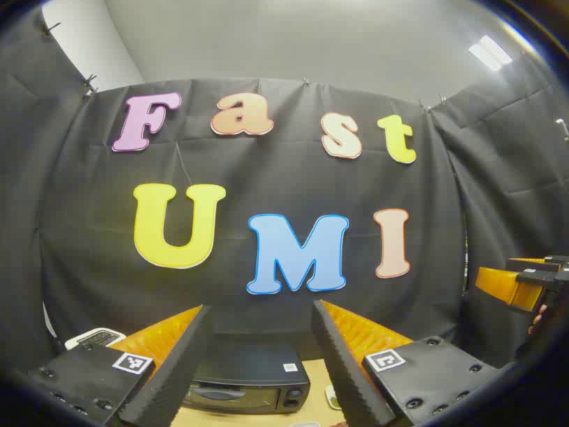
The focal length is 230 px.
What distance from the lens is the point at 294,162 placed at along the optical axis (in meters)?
0.848

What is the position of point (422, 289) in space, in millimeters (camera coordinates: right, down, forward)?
(628, 387, 807)

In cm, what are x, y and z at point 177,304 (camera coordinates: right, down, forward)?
(-36.7, 37.4, 66.7)

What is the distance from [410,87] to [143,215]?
10.197 ft

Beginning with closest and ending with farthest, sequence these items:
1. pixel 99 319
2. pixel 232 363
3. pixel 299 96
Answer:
pixel 232 363, pixel 99 319, pixel 299 96

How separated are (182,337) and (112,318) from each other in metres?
0.904

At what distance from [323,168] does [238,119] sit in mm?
428

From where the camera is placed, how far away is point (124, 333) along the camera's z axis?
60.7cm

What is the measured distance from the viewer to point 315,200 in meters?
0.830

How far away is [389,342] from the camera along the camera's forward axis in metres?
0.086

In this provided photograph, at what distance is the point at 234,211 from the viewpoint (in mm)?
773

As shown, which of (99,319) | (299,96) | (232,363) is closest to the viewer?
(232,363)

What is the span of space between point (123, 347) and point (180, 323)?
0.143 feet

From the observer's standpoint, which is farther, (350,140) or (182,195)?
(350,140)

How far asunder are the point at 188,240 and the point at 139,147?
1.698 ft

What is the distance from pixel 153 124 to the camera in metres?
0.803

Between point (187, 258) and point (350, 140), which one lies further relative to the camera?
point (350, 140)

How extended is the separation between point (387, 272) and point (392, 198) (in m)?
0.347

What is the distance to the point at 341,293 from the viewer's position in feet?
2.549

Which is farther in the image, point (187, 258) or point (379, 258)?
point (379, 258)

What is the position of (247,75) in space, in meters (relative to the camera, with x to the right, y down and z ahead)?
(-0.388, -1.861, 2.151)

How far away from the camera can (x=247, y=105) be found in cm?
87.7

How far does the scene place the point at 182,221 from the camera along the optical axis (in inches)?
29.18
